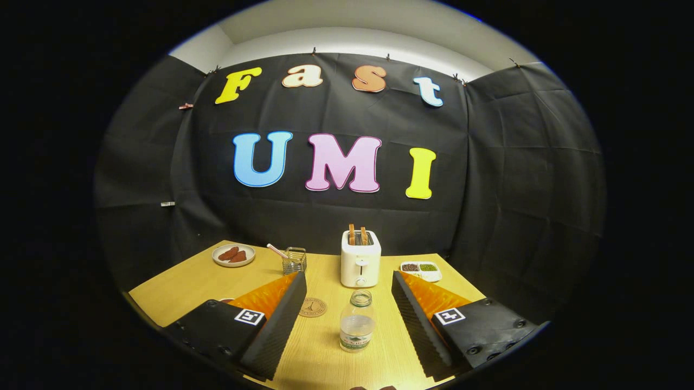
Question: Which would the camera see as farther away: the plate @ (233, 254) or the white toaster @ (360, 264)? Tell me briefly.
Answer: Looks like the plate.

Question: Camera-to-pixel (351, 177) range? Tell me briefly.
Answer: Around 80.4 centimetres.

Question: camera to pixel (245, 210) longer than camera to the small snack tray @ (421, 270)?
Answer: Yes.

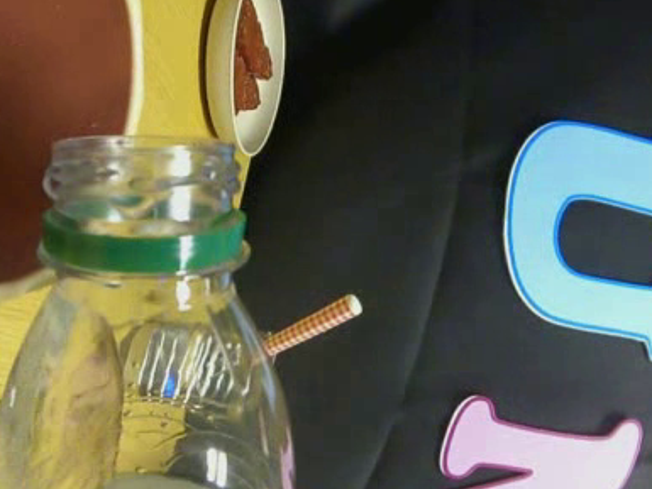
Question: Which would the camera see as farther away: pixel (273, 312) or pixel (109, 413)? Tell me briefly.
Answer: Looks like pixel (273, 312).

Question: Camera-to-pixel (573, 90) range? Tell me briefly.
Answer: Around 69.2 centimetres.

